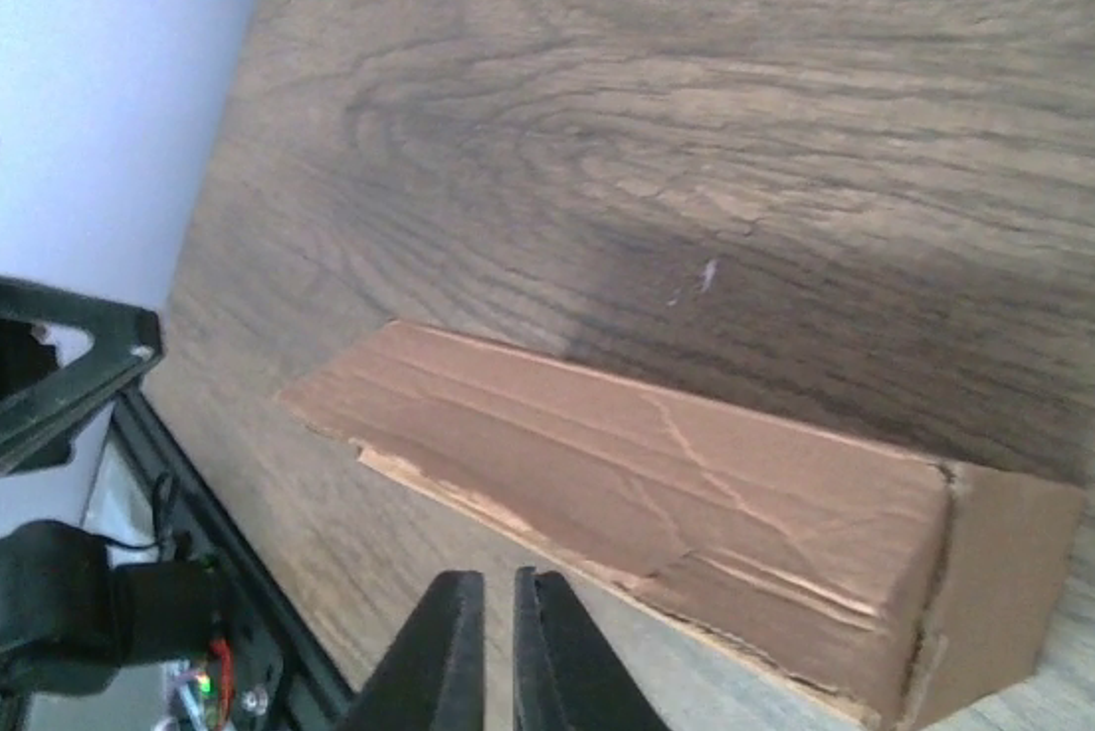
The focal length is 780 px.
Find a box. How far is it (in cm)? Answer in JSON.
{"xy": [884, 577], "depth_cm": 12.6}
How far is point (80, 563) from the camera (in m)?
0.434
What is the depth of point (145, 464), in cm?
64.7
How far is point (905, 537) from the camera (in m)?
0.130
